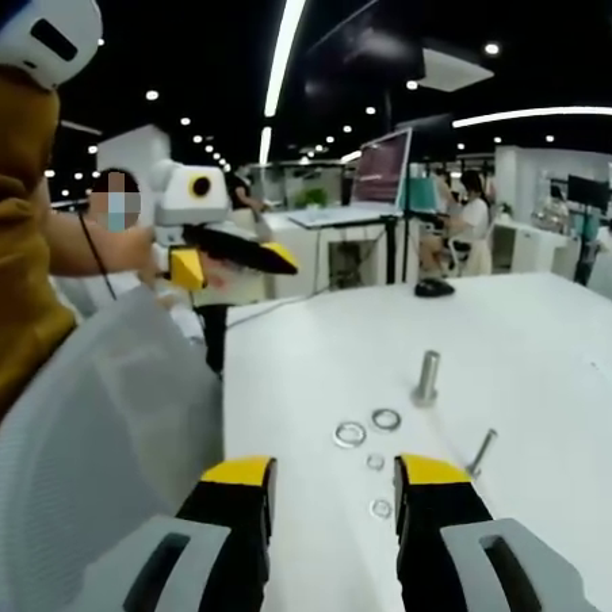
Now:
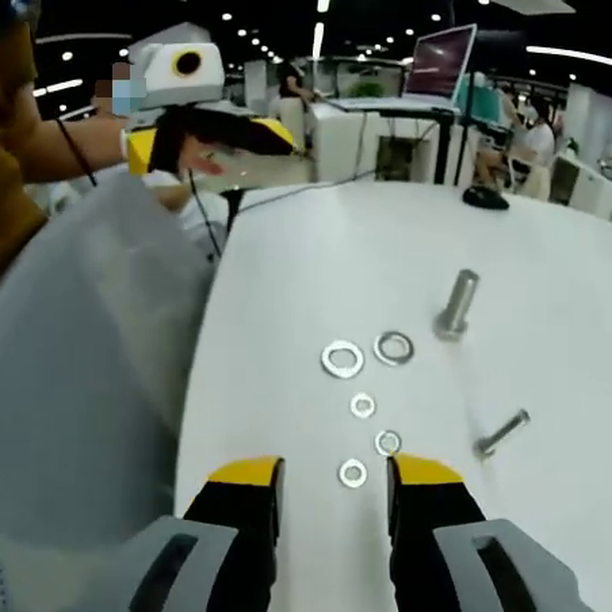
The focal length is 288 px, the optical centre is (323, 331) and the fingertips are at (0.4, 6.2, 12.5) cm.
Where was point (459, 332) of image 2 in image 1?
[432, 398]
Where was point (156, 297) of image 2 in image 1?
[165, 402]
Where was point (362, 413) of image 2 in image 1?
[371, 469]
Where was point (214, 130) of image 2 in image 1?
[223, 249]
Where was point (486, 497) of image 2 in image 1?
[486, 502]
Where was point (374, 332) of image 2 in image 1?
[367, 411]
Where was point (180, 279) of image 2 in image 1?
[186, 385]
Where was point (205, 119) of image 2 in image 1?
[215, 239]
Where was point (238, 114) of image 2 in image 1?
[246, 237]
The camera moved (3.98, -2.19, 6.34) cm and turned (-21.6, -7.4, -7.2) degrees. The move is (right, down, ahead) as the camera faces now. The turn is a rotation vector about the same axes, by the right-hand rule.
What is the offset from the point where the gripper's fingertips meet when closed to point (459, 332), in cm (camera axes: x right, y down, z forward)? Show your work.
Same point in image 1: (432, 398)
Lens distortion: too large to triangulate
Depth ≈ 23.6 cm
Right of the camera ≈ 12.1 cm
Down from the camera ≈ 0.1 cm
From the fingertips = (right, down, depth) - fingertips = (12.1, 0.1, 23.6) - (0.4, 6.2, 12.5) = (11.7, -6.1, 11.1) cm
Between the fingers? no
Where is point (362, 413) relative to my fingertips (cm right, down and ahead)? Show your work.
Same point in image 1: (371, 469)
Lens distortion: too large to triangulate
Depth ≈ 19.9 cm
Right of the camera ≈ 2.8 cm
Down from the camera ≈ 5.9 cm
From the fingertips = (right, down, depth) - fingertips = (2.8, 5.9, 19.9) - (0.4, 6.2, 12.5) = (2.4, -0.3, 7.4) cm
Between the fingers? no
